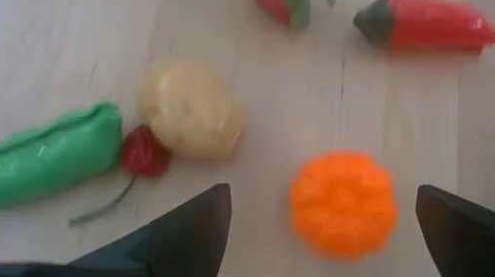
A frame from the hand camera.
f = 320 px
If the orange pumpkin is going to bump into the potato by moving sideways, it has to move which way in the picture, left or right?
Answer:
left
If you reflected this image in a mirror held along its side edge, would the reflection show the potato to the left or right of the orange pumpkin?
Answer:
right
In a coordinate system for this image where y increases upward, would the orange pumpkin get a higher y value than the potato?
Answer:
no
